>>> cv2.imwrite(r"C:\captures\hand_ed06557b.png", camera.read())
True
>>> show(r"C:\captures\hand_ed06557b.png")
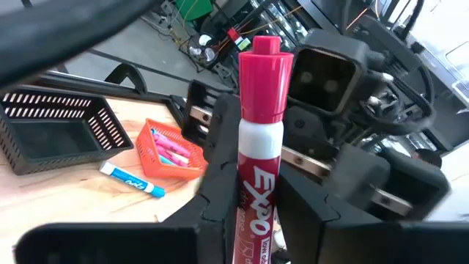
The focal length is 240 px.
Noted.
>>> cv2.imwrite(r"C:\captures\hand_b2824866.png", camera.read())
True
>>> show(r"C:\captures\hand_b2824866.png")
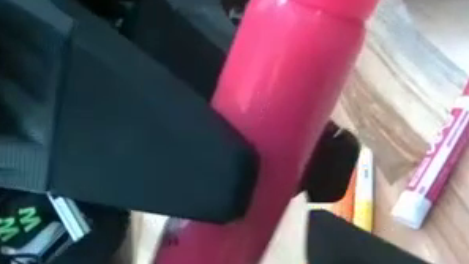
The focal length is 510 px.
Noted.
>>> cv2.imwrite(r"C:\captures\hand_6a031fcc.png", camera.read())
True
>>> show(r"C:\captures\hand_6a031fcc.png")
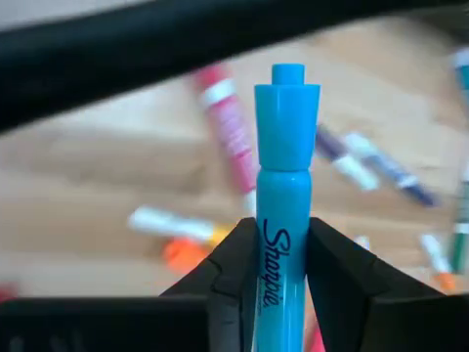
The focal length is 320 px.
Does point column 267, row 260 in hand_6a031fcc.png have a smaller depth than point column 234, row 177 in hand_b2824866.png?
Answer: Nope.
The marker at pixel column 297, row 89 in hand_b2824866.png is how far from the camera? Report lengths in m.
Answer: 0.070
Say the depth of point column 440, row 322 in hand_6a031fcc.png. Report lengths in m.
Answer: 0.038
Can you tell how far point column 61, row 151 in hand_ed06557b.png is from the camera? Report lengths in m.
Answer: 0.342
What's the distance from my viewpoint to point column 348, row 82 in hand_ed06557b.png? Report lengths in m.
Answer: 0.160
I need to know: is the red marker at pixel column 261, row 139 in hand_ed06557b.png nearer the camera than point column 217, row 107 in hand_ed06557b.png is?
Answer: Yep.
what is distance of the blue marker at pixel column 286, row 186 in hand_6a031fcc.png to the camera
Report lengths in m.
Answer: 0.087
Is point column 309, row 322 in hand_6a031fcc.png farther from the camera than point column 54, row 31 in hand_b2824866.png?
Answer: Yep.
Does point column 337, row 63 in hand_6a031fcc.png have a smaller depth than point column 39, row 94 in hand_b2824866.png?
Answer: Nope.
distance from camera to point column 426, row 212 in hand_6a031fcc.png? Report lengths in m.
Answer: 0.317
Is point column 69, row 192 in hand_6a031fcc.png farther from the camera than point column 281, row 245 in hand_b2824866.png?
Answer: Nope.
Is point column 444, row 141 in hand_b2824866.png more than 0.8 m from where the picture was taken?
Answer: Nope.
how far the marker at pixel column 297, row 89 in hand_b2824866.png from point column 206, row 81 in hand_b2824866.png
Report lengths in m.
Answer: 0.041
